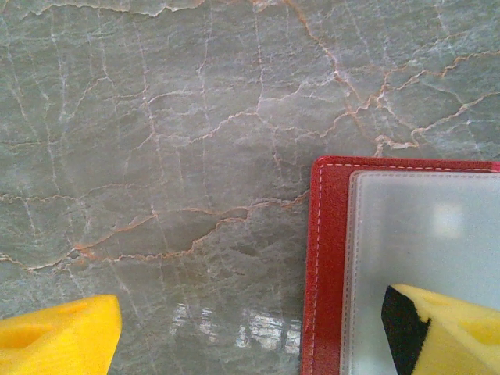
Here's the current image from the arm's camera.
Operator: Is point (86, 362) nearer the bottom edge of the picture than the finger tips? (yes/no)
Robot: Yes.
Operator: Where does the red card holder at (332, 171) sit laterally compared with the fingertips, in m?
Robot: The sideways correction needed to align the end effector with the red card holder at (332, 171) is 0.028 m to the right.
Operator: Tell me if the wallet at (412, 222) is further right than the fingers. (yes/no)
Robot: yes
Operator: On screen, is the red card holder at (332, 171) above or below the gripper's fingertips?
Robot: In the image, the red card holder at (332, 171) is above the gripper's fingertips.
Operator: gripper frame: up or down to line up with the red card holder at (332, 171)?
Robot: In the gripper's own frame, the vertical direction toward the red card holder at (332, 171) is up.
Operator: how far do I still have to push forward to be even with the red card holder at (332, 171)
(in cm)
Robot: Ignoring sideways offset, the red card holder at (332, 171) is ahead of the fingertips along the approach axis by 2.9 cm.
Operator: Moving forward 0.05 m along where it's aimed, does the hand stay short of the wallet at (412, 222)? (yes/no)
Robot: no
